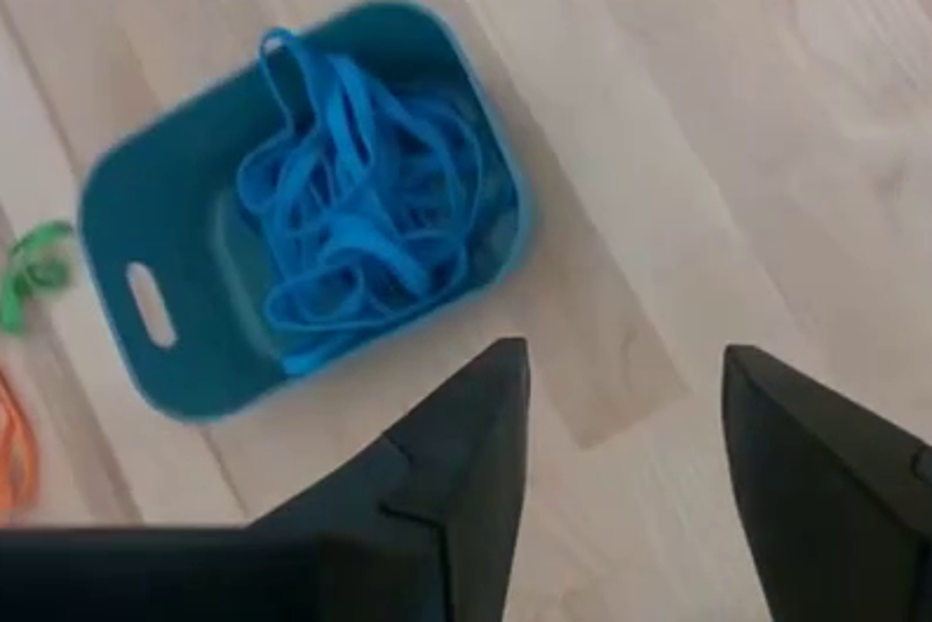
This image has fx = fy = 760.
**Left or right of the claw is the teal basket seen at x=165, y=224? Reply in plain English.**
Aligning the TCP with the teal basket seen at x=165, y=224 requires a shift to the left.

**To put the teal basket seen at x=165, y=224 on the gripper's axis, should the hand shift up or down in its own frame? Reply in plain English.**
In the end effector's frame, pointing straight at the teal basket seen at x=165, y=224 requires the gripper to move down.

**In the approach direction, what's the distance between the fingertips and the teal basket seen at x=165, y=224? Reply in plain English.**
Along where the gripper points, the separation between its tips and the teal basket seen at x=165, y=224 is 0.18m.

